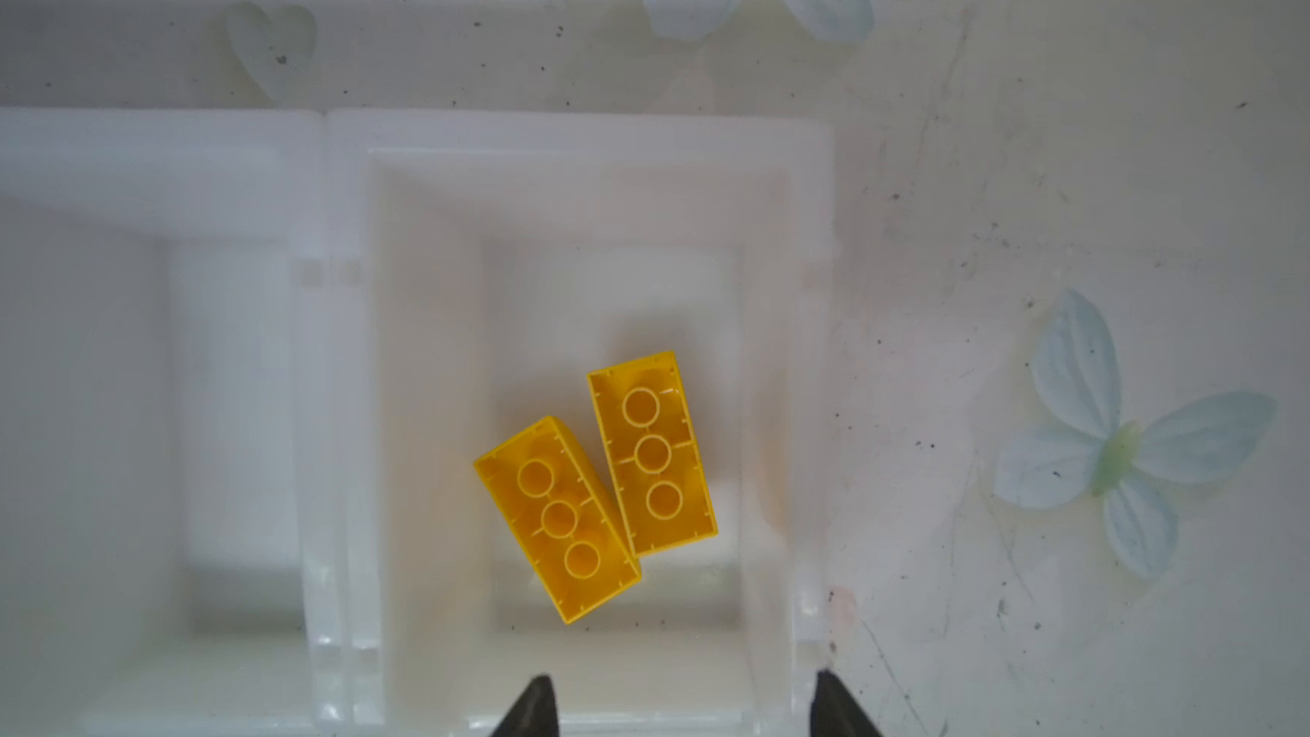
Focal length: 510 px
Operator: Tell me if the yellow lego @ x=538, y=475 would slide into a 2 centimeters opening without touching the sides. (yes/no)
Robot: no
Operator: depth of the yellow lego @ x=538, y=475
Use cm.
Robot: 17.9
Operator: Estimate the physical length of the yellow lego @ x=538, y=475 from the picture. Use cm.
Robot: 6.3
